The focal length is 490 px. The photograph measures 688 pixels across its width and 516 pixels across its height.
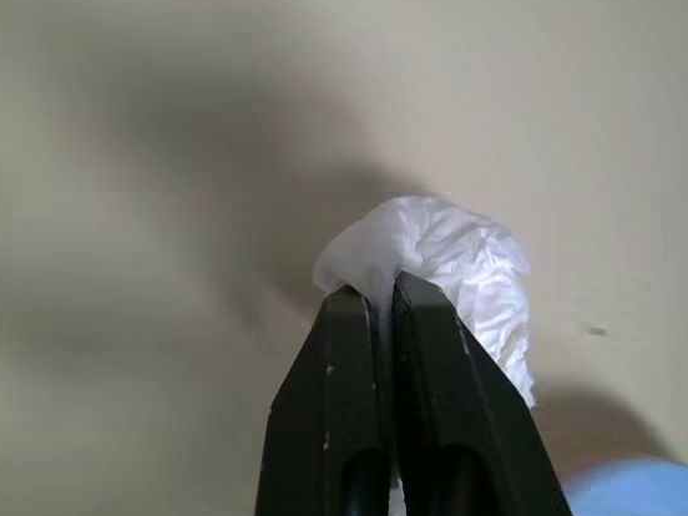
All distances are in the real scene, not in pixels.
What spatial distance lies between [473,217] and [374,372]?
6.2cm

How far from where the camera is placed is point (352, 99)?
136 millimetres

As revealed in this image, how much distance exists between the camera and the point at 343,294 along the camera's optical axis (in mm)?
84

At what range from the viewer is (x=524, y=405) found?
0.213 ft

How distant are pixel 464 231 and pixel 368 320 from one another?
46 mm

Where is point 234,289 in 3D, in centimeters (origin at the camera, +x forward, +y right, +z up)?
(11.3, -2.5, -0.7)

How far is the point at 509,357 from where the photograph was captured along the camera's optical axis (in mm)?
115

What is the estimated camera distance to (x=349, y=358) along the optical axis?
0.067 meters

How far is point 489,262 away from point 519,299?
0.013 metres

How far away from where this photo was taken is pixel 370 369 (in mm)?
65

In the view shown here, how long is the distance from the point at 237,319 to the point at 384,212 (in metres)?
0.041

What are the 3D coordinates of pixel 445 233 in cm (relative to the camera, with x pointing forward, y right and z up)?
(10.8, 2.2, 0.5)

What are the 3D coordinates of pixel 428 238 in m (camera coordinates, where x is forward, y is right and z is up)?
(0.105, 0.018, 0.004)

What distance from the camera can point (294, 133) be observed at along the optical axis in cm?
12.9

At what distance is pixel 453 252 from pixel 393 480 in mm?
51

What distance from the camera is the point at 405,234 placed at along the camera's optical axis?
0.098 m

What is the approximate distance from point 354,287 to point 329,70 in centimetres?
7.3

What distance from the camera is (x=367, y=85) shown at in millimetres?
139
